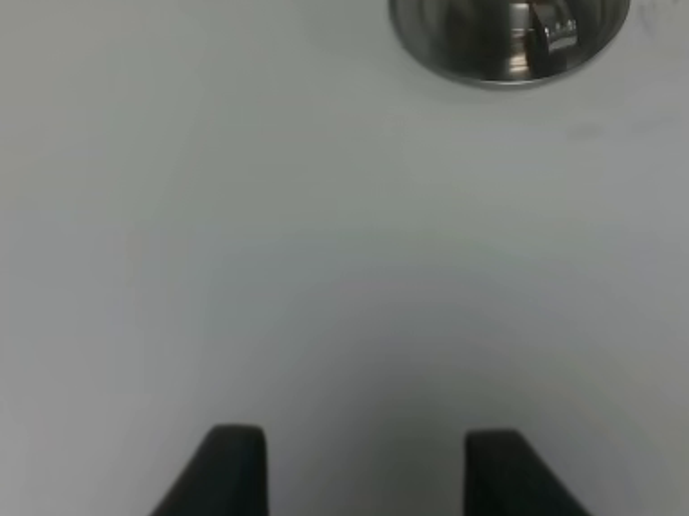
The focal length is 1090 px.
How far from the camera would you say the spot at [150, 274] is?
404 mm.

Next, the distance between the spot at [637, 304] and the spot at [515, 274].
43 mm.

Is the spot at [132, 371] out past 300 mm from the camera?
Yep.

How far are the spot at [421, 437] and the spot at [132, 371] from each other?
104 mm.

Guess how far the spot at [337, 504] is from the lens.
356 mm.

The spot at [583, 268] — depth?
387 mm.

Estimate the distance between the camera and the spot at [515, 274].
389 mm.

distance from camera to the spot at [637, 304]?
379 mm.

